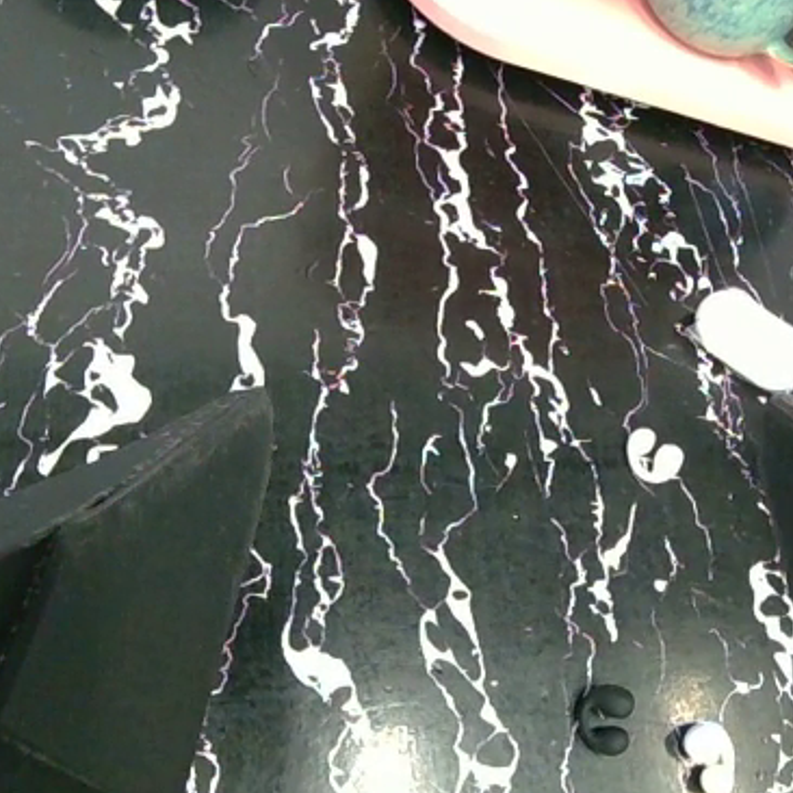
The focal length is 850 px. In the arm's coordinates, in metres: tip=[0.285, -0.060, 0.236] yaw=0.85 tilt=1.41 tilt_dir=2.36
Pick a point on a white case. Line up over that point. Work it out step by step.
White case: pixel (752, 341)
Spot straight below the gripper: (319, 621)
Gap right in the picture ~ 0.210 m
Gap up in the picture ~ 0.155 m
Picture right, in the arm's axes = (cos(yaw), sin(yaw)) = (cos(0.85), sin(0.85)) = (0.660, 0.751)
Picture up, in the arm's axes = (-sin(yaw), cos(yaw)) = (-0.751, 0.660)
Move = gap right * picture right + gap up * picture up = 0.210 * (0.660, 0.751) + 0.155 * (-0.751, 0.660) = (0.022, 0.260) m
Goal = tip + move = (0.285, -0.060) + (0.022, 0.260) = (0.307, 0.200) m
Distance to move = sqrt(0.022**2 + 0.260**2) = 0.261 m
Lined up already (within 0.02 m)? 0.261 >= 0.02, so no
